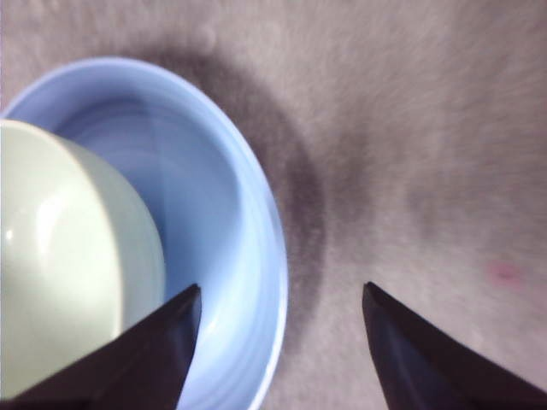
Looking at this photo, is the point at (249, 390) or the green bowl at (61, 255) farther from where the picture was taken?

the green bowl at (61, 255)

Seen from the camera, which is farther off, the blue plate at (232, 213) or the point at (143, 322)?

the blue plate at (232, 213)

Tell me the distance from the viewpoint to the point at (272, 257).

170mm

